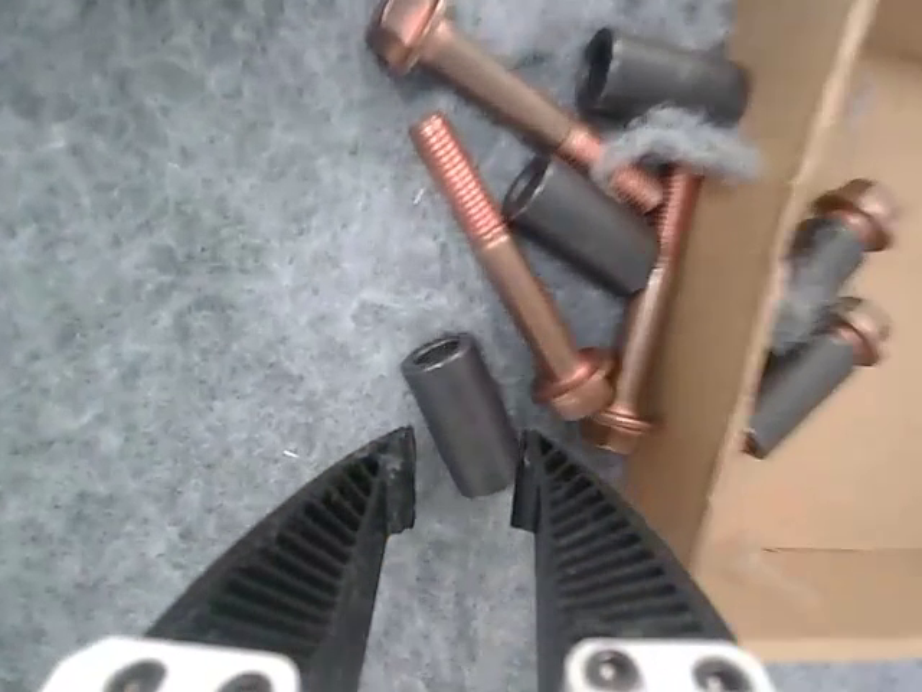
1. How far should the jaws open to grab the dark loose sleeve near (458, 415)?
1.8 cm
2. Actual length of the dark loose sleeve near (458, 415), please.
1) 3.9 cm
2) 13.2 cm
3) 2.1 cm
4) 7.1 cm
1) 3.9 cm
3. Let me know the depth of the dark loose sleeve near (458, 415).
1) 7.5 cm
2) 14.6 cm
2) 14.6 cm
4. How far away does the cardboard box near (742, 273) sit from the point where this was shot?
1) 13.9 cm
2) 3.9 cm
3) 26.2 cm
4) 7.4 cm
1) 13.9 cm
